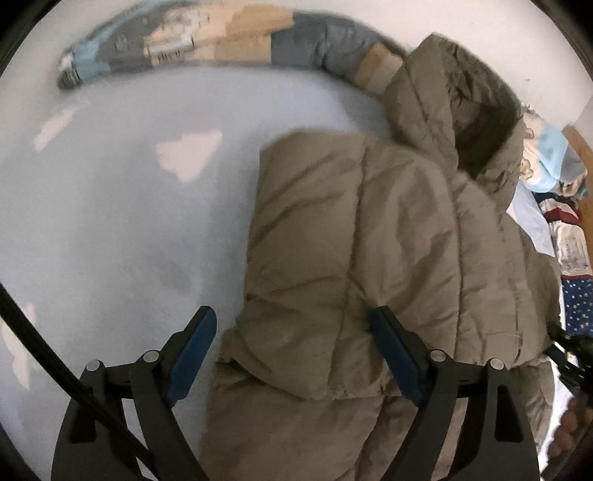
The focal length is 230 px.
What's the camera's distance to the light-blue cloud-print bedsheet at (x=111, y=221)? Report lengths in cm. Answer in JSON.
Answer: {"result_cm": 15.6}
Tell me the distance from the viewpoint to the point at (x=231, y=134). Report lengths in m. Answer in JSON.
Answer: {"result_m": 0.231}
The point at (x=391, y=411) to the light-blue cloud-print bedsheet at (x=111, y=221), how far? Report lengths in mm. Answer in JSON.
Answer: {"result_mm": 264}
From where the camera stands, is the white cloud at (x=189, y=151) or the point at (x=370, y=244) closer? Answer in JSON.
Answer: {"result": "point at (x=370, y=244)"}
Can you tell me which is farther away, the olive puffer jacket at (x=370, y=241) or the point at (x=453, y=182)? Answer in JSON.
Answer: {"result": "point at (x=453, y=182)"}
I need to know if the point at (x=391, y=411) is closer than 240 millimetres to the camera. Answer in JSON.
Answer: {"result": true}
